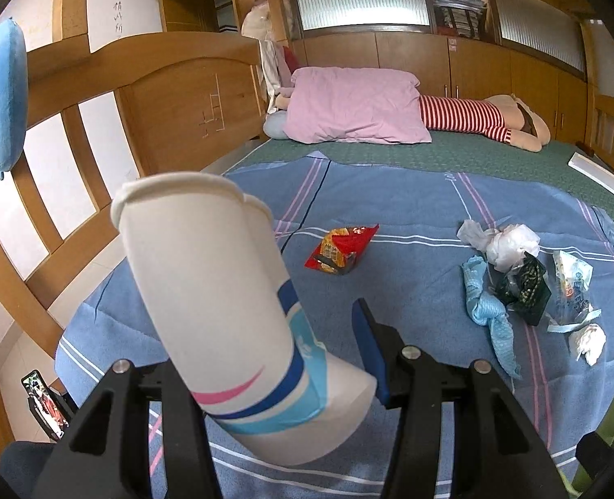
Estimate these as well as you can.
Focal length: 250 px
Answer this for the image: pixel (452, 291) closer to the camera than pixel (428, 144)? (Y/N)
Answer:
Y
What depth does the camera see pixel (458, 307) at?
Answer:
approx. 23.5 cm
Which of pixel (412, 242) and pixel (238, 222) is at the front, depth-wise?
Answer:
pixel (238, 222)
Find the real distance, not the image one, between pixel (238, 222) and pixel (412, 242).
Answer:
approx. 31.0 cm
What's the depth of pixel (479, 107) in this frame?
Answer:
approx. 71.7 cm
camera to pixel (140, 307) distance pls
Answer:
approx. 28.9 cm
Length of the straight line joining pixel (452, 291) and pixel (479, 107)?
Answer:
approx. 94.8 cm
